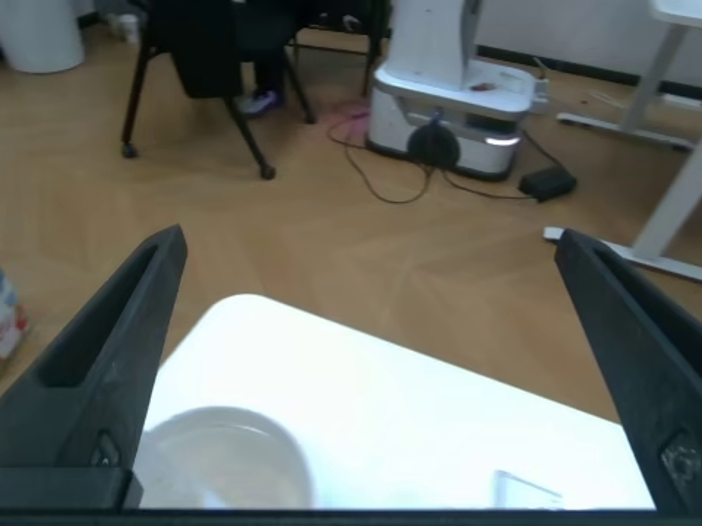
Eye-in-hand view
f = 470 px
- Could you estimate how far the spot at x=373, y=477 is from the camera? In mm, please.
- About 253 mm.
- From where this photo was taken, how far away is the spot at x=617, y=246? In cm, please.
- About 154.4 cm.
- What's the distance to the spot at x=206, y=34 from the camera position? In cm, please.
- About 130.2 cm.
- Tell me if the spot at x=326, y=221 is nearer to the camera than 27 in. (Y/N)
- N.
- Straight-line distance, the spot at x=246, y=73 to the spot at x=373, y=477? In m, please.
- About 2.377 m.
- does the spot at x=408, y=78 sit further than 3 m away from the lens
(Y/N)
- N.
